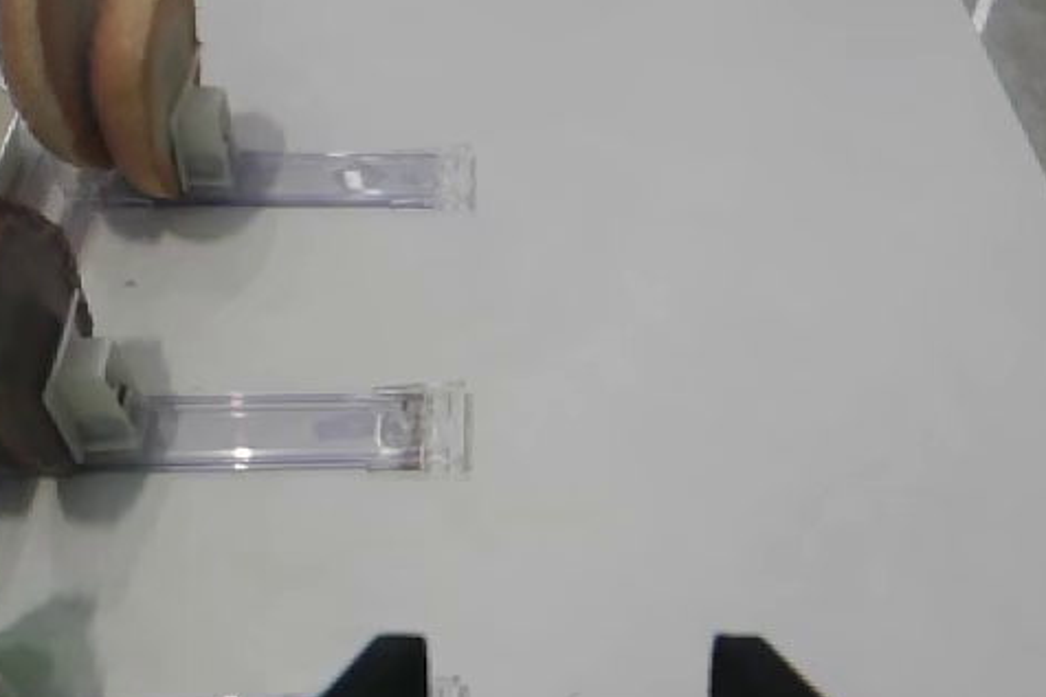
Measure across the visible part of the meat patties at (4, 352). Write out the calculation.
Physical size ~ 8.3 cm
Edge pixels: (1, 463), (10, 200)
Size in pixels = sqrt((10 - 1)**2 + (463 - 200)**2) = 263 px
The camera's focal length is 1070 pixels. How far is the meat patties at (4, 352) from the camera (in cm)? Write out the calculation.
Depth = focal length * physical size / size in pixels = 1070 * 8.3 / 263 = 33.8 cm
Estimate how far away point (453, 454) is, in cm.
40.2
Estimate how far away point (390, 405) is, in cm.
41.5
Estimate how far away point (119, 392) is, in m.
0.386
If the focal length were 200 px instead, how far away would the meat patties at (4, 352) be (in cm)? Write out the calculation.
Depth = focal length * physical size / size in pixels = 200 * 8.3 / 263 = 6.3 cm
